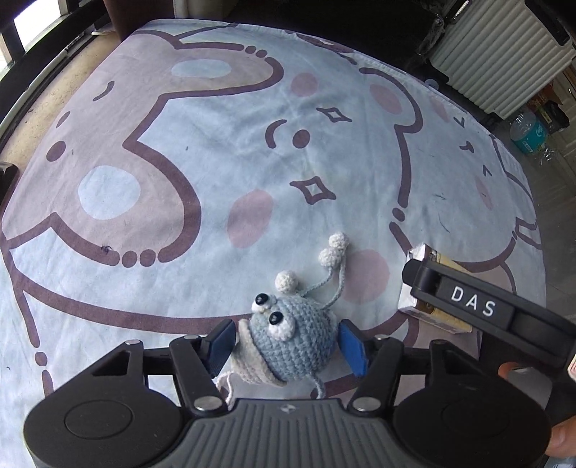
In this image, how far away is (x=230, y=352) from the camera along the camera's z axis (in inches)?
5.11

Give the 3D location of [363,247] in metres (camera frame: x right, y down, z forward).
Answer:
(0.060, -0.011, 0.205)

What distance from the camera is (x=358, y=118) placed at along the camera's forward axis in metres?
0.246

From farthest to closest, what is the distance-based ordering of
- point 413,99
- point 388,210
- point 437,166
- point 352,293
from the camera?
point 413,99 > point 437,166 > point 388,210 > point 352,293

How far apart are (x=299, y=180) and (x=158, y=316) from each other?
145mm

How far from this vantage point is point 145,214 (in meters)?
0.175

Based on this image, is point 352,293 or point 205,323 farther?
point 352,293

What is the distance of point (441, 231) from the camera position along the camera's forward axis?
9.17 inches

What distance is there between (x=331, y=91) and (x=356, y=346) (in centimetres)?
26.3

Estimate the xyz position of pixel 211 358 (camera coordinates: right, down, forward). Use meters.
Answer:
(-0.032, 0.040, 0.104)

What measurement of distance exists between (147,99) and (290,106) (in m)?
0.143

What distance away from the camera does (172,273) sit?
0.555ft

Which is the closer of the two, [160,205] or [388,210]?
[160,205]

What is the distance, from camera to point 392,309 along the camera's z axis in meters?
0.198

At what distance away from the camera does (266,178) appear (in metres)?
0.201

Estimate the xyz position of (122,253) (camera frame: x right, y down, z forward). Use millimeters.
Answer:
(-116, -6, 165)

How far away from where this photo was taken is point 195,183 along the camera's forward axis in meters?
0.188

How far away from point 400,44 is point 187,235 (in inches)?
27.77

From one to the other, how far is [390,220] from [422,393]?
0.182m

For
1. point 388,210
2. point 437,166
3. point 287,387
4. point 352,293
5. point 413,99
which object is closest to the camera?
point 287,387

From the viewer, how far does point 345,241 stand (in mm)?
191

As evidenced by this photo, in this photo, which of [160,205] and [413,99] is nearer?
[160,205]

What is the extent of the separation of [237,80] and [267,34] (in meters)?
0.113
